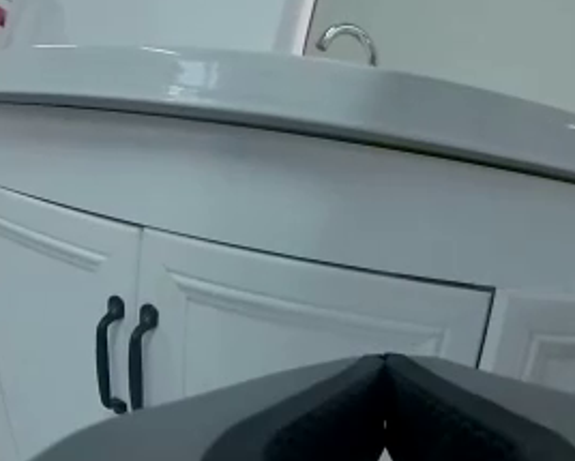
**Is the faucet at (346, 28) farther from the camera than the spot at pixel (402, 18), or is it the other way around?**
the spot at pixel (402, 18)

**Is the spot at pixel (352, 224) farther from the camera than the spot at pixel (215, 341), or is it the other way around?**
the spot at pixel (215, 341)

**Is the spot at pixel (548, 63) farther from the camera than the spot at pixel (473, 213), or is it the other way around?**
the spot at pixel (548, 63)

**Is the spot at pixel (228, 324) farther from the camera than the spot at pixel (331, 67), or is it the other way around?**
the spot at pixel (228, 324)

